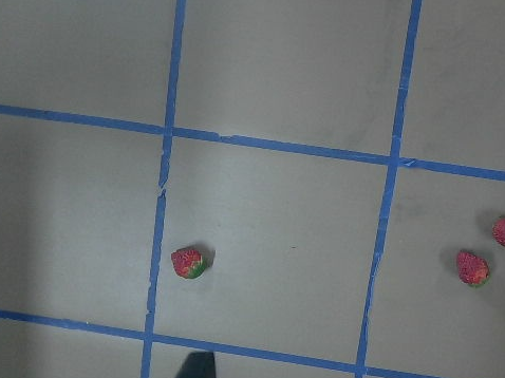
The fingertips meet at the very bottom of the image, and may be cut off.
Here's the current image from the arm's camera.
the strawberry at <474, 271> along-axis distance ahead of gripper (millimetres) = 336
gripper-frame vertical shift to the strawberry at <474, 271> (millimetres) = 67 down
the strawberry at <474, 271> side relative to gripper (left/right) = right
